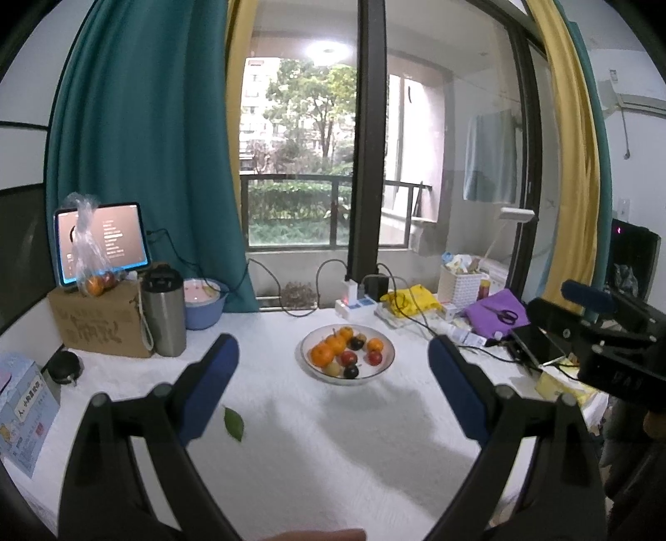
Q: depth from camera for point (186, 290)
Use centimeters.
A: 55.6
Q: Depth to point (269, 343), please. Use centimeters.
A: 51.5
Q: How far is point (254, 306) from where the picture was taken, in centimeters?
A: 62.9
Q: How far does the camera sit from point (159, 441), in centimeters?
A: 4.7
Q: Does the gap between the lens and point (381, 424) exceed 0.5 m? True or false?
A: false
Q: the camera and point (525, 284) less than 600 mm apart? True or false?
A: false
